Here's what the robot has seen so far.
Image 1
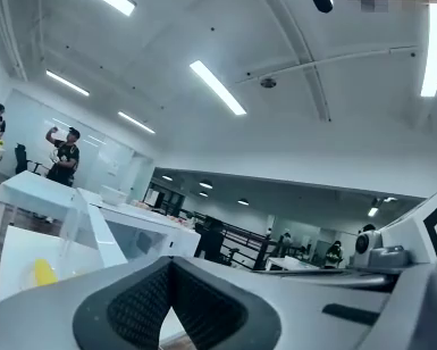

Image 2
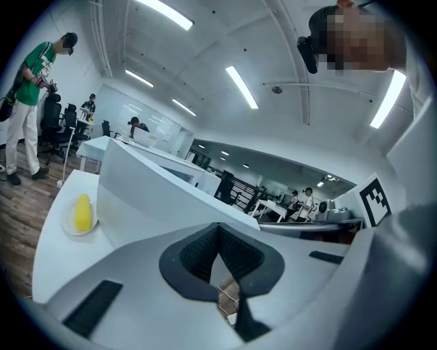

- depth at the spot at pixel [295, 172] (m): 4.27
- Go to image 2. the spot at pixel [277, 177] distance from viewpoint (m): 4.52
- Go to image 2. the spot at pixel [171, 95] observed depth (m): 4.11
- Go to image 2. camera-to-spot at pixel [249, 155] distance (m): 4.95
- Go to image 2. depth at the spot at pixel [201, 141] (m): 5.20
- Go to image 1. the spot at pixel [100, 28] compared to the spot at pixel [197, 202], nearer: spot at pixel [100, 28]
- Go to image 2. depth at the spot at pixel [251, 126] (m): 3.49
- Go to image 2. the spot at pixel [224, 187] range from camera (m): 2.28
